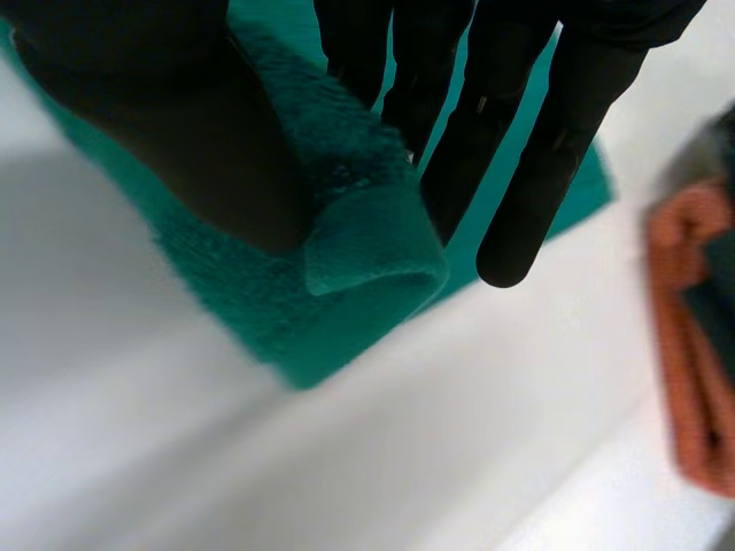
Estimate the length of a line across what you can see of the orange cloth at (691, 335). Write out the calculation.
Physical size ~ 19.0 cm
Endpoints: (691, 186), (691, 480)
Size in pixels = 480 - 186 = 294 px
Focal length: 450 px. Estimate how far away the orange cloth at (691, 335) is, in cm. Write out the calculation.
Depth = focal length * physical size / size in pixels = 450 * 19.0 / 294 = 29.1 cm
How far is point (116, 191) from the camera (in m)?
0.161
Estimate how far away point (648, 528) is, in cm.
28.7
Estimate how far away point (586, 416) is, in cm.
27.1
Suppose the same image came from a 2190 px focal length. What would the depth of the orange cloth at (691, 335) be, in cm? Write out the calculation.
Depth = focal length * physical size / size in pixels = 2190 * 19.0 / 294 = 141.5 cm
